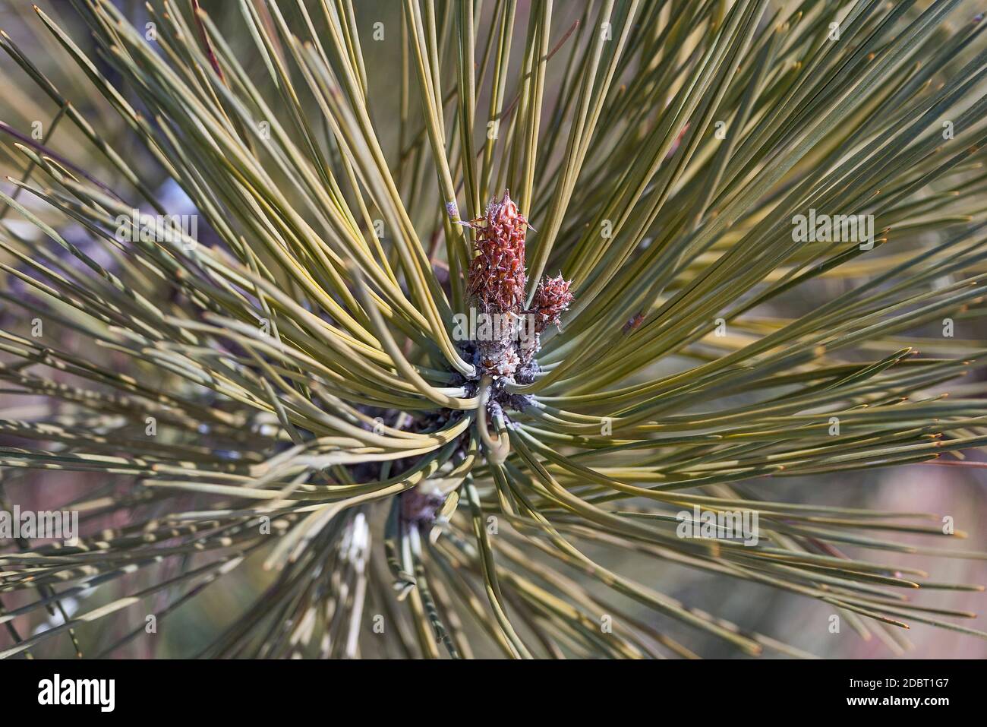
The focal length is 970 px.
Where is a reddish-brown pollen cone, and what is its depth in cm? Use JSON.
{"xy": [499, 258], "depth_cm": 19.2}
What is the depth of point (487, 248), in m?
0.193
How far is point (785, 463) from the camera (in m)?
0.185
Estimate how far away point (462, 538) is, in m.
0.255
